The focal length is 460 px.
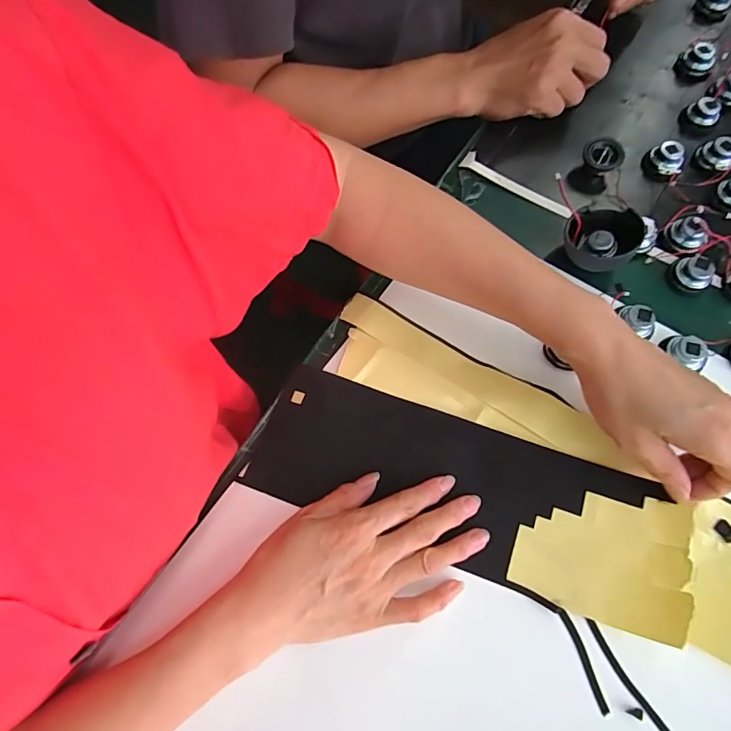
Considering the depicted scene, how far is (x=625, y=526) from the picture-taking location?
1.093 feet

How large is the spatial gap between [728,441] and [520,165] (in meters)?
0.32

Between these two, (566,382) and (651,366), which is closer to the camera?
(651,366)

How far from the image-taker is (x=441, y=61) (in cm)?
47.0

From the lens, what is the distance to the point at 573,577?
32.2 cm

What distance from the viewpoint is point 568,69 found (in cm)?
45.7

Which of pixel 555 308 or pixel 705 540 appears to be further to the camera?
pixel 705 540

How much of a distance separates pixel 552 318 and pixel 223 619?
283mm

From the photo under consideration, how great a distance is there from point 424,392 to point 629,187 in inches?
12.48

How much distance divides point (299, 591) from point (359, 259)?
24.6 cm

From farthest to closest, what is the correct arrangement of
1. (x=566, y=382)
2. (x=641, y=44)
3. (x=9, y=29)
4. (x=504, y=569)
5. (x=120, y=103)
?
(x=641, y=44), (x=566, y=382), (x=504, y=569), (x=120, y=103), (x=9, y=29)

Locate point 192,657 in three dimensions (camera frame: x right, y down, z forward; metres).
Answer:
(-0.104, 0.174, 0.265)

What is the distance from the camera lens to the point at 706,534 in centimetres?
34.1

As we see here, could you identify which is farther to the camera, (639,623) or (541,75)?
(541,75)

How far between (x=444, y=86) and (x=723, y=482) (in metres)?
0.41

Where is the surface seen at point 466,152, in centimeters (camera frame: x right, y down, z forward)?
(10.2, -21.6, 48.4)

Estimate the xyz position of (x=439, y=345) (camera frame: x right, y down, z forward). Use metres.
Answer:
(0.063, -0.016, 0.399)

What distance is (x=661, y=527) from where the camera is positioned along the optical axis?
329mm

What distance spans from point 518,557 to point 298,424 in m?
0.19

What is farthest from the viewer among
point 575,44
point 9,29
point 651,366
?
point 575,44

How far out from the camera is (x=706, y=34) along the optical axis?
547 mm

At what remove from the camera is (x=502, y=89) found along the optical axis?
1.511ft

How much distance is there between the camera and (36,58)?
0.516 ft
